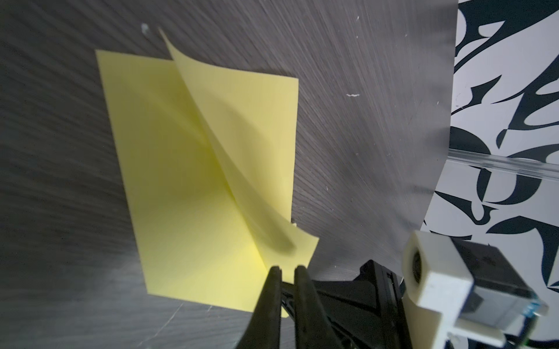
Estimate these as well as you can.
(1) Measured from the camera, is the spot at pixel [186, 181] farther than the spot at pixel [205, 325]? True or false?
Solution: False
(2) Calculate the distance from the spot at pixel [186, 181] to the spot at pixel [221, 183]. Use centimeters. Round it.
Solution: 2cm
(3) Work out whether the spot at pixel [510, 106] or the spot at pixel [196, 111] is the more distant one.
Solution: The spot at pixel [510, 106]
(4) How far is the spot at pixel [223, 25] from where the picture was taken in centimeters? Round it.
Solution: 9cm
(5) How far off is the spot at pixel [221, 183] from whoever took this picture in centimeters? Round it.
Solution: 11cm
